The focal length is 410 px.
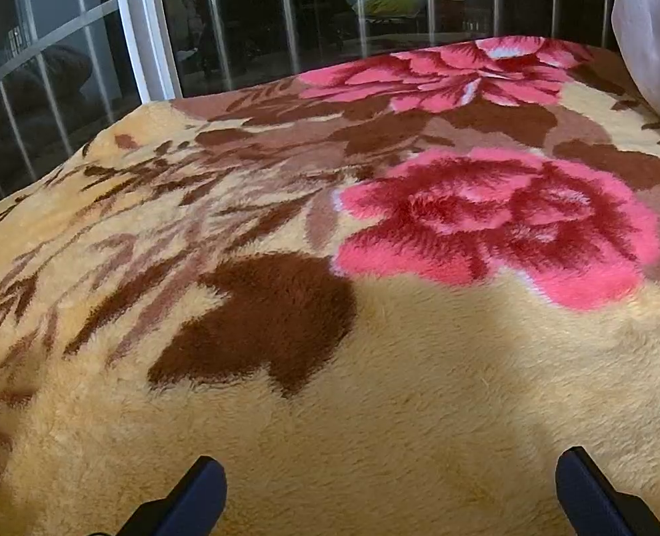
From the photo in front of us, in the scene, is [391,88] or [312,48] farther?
[312,48]

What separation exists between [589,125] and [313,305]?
329mm

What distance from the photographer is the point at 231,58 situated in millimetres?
590

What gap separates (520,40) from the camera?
18.33 inches

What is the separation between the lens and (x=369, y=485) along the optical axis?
0.379 feet

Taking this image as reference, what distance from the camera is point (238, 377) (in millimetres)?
165

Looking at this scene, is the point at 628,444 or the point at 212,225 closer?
the point at 628,444

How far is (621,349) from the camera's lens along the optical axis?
0.453 ft

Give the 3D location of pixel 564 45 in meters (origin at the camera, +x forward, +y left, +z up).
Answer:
(0.458, -0.312, 0.342)

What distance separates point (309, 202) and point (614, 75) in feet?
1.58

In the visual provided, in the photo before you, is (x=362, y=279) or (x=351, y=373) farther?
(x=362, y=279)

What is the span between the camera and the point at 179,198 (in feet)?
1.01

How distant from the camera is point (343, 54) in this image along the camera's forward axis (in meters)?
0.60

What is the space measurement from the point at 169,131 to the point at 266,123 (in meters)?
0.14

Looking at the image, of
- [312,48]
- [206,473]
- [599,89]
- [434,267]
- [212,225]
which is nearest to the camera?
[206,473]

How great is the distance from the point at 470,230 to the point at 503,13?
56.6 centimetres

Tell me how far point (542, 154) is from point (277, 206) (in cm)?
20.1

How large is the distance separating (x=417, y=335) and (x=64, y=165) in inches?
22.03

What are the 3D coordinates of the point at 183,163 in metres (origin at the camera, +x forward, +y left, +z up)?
(0.365, 0.139, 0.103)

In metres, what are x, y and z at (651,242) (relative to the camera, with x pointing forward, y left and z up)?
(0.190, -0.188, 0.025)

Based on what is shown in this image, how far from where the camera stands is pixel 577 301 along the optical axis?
0.540ft

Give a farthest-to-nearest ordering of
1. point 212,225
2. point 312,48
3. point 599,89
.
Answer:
1. point 312,48
2. point 599,89
3. point 212,225

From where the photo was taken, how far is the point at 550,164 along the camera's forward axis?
10.42 inches
